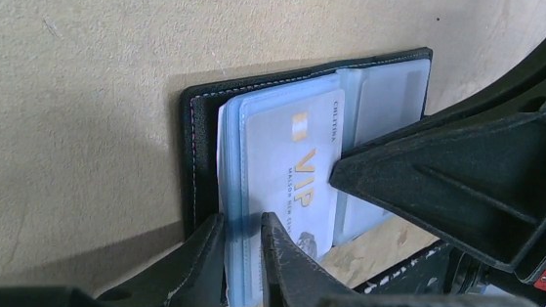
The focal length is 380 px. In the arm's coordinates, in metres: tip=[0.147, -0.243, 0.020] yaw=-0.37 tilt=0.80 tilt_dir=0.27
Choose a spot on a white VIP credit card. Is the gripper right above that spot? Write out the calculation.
White VIP credit card: at (292, 139)
Spot straight below the gripper: (242, 220)
Gap right in the picture ≈ 0.023 m
Gap up in the picture ≈ 0.029 m
Picture right, in the arm's axes = (cos(yaw), sin(yaw)) = (cos(-0.37), sin(-0.37)) = (0.932, -0.362)
Picture up, in the arm's axes = (-sin(yaw), cos(yaw)) = (0.362, 0.932)
Move = gap right × picture right + gap up × picture up = 0.023 × (0.932, -0.362) + 0.029 × (0.362, 0.932) = (0.032, 0.019) m
Target = tip + move = (0.147, -0.243) + (0.032, 0.019) = (0.179, -0.224) m
Distance to move = √(0.032² + 0.019²) = 0.037 m
Lined up (within 0.02 m)? 0.037 ≥ 0.02, so no
